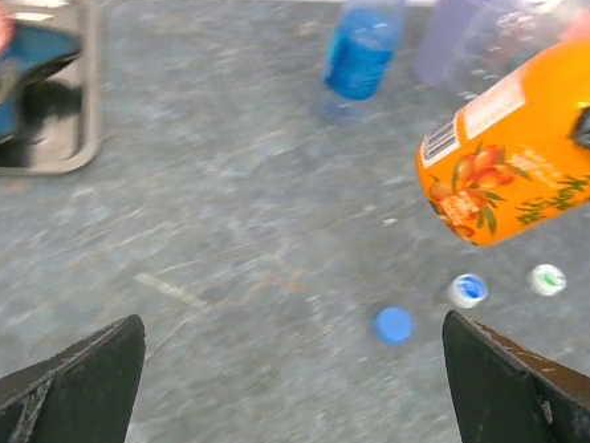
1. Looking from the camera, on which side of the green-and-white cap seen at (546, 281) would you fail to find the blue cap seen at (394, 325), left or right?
right
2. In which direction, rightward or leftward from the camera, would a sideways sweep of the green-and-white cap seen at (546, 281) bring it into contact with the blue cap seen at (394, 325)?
leftward
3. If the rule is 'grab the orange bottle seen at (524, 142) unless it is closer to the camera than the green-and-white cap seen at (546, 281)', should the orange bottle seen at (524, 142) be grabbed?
no
